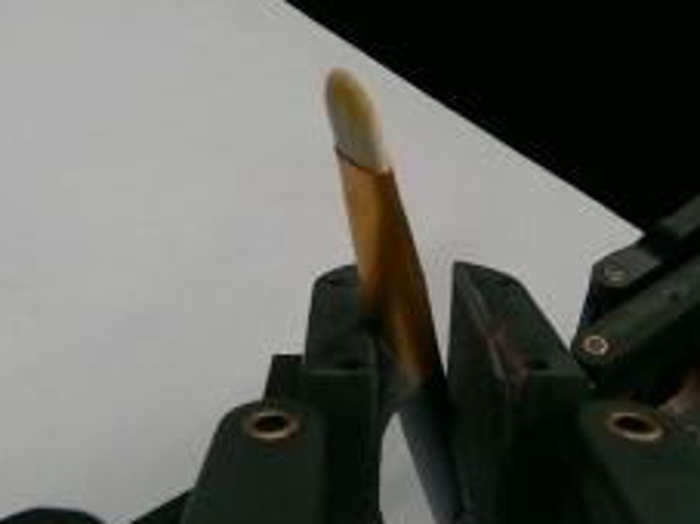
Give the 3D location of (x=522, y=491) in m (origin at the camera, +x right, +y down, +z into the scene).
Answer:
(0.021, 0.028, 0.079)

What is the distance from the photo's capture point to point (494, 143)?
47.0cm

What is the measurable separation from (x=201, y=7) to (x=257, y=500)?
0.46 m

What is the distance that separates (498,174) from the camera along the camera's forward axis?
0.44 meters

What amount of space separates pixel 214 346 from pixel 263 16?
1.027 ft

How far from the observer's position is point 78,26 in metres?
0.39

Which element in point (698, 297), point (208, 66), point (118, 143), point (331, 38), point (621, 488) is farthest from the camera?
point (331, 38)

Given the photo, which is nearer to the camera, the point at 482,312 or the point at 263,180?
the point at 482,312

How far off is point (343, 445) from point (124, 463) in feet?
0.49

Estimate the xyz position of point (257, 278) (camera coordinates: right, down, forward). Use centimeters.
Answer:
(-4.0, 0.7, 28.6)

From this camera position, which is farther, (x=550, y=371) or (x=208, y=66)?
(x=208, y=66)

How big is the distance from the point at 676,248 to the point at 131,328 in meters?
0.18

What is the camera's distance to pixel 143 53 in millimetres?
390

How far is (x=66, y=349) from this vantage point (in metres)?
0.23

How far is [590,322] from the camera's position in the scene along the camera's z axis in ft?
0.53

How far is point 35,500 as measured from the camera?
185 millimetres

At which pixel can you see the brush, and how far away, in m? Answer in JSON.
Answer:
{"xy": [380, 229], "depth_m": 0.088}

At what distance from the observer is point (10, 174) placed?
278 mm
